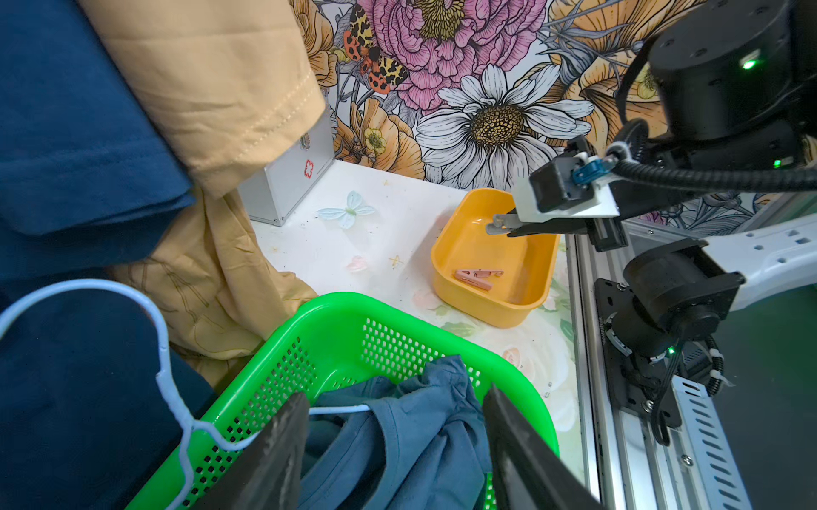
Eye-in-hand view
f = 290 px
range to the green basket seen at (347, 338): 0.34 metres
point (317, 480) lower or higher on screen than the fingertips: lower
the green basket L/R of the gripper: left
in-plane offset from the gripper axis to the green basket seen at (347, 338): 0.06 metres left; 0.15 metres down
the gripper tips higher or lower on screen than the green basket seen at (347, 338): lower
